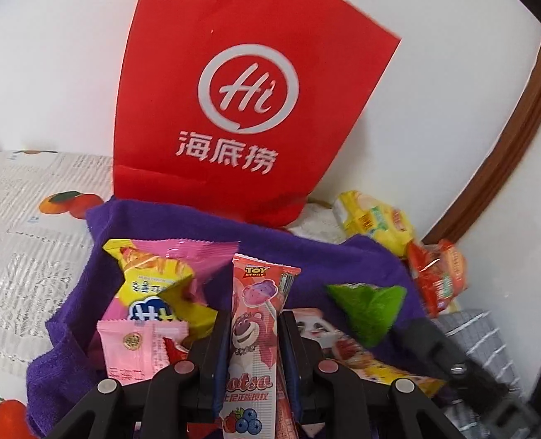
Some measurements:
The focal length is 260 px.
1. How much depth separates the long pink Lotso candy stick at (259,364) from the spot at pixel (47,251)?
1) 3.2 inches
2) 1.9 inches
1
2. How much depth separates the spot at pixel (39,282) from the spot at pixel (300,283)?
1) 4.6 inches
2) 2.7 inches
1
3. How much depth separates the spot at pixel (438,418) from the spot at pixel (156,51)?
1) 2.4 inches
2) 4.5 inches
2
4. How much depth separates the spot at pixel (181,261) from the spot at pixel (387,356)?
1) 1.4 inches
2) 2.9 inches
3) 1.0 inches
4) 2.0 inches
2
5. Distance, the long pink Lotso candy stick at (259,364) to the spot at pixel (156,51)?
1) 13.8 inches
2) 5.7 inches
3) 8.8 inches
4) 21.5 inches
3
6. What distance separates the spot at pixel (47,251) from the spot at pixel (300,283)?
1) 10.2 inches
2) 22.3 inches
1
